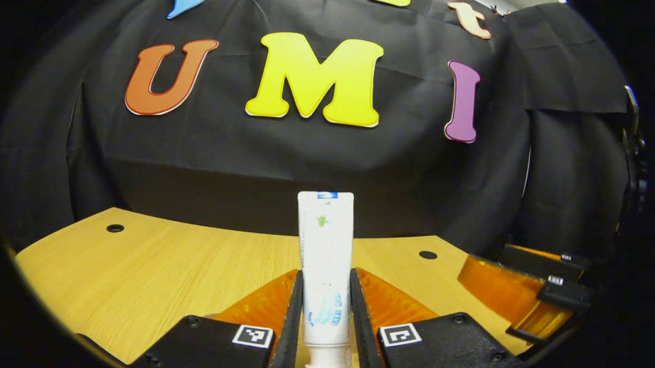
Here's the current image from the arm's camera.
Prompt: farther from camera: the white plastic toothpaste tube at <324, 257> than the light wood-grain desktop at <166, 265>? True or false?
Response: False

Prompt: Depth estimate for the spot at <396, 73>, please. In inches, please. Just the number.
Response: 21.1

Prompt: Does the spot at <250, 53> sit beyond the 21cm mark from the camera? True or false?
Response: True

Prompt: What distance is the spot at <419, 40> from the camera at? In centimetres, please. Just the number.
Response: 53.1

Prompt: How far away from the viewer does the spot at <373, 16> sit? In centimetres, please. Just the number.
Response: 51.0

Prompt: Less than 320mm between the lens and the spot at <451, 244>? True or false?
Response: False

